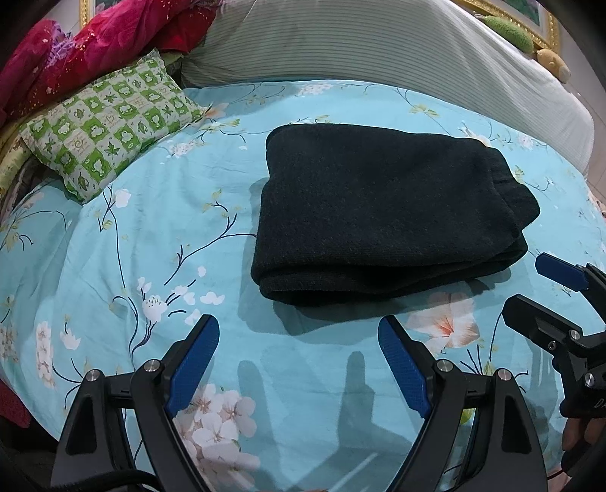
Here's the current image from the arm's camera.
Q1. Do you have the light blue floral bedsheet in sight?
A1. yes

Q2. What distance separates the spot at pixel <275, 219> from the camera? I need it in cm.
A2. 13.7

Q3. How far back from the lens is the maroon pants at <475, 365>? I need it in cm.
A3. not found

Q4. How far is the black pants at <378, 215> from me, looking through this camera? I need it in cm.
A4. 13.8

Q5. From this vantage point, how far off is the spot at pixel <221, 166>? I need it in cm.
A5. 28.0

